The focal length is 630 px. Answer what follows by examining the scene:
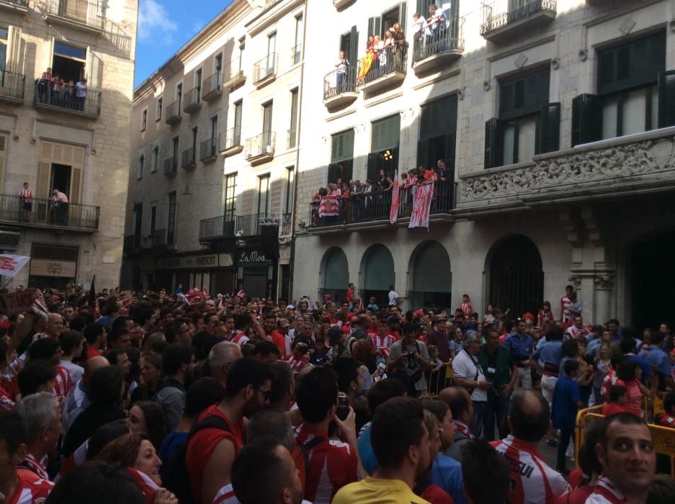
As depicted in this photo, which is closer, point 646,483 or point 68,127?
point 646,483

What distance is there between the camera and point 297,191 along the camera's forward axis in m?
27.8

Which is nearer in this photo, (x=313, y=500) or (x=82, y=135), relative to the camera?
(x=313, y=500)

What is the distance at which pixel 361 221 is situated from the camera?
2258 cm

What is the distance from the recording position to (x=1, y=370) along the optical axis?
5.80 metres

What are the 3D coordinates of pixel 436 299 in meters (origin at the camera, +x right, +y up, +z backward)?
(3.28, -1.58, -20.66)

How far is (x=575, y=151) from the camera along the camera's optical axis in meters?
14.7

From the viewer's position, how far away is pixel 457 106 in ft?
66.5

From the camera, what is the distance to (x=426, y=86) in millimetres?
21375

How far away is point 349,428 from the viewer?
155 inches

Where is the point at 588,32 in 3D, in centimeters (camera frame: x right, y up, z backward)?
(659, 579, -1644)

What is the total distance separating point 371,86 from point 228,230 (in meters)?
12.3

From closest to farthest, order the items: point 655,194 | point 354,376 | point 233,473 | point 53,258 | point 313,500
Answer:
point 233,473
point 313,500
point 354,376
point 655,194
point 53,258

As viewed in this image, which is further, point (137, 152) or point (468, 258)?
point (137, 152)

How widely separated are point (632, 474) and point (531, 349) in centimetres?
846

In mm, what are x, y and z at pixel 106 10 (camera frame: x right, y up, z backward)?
(-10656, 11137, -28812)

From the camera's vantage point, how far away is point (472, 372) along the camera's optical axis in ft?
29.0

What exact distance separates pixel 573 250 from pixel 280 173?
16307 millimetres

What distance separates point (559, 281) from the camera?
642 inches

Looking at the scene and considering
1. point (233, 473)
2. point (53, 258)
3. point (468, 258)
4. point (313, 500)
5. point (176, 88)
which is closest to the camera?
point (233, 473)

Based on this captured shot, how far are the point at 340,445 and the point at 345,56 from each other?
23927 mm

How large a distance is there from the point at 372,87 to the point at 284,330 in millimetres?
13704

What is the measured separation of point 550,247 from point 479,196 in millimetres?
2473
